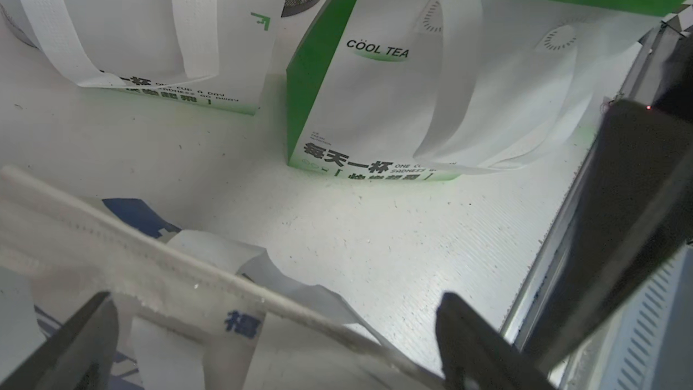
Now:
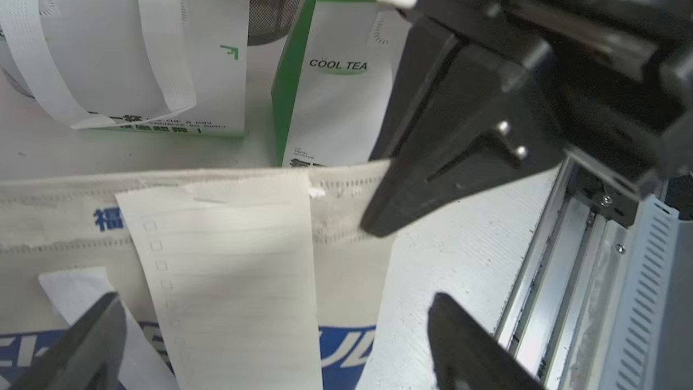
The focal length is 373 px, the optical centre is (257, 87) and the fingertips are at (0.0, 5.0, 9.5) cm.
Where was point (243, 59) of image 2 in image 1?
[273, 30]
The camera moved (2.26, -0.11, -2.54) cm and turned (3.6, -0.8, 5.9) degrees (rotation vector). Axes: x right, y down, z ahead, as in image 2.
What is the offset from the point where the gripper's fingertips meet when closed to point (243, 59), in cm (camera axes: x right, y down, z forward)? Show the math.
Match in image 1: (273, 30)
Lens distortion: small
With the camera's turn undone = (273, 30) rotated by (-3.6, 0.8, -5.9) degrees = (273, 52)
Parallax in x = 273 - 243 = 30 px
Pixels from centre = 273 - 257 = 16 px
Depth = (focal length * move right - pixels from centre * move ahead) / parallax = (373 * 2.26 - 16 * (-2.54)) / 30 = (842.98 - (-40.64)) / 30 = 883.62 / 30 = 29.5 cm
Right of the camera = (x - centre x) * depth / focal length = (243 - 257) * 29.5 / 373 = -1.1 cm
Down from the camera = (y - centre y) * depth / focal length = (59 - 87) * 29.5 / 373 = -2.2 cm
Offset = (right, down, depth) - fingertips = (-1.1, -2.2, 29.5) - (0.0, 5.0, 9.5) = (-1.1, -7.2, 20.0) cm
If I closed now, would that point be between the fingertips? no
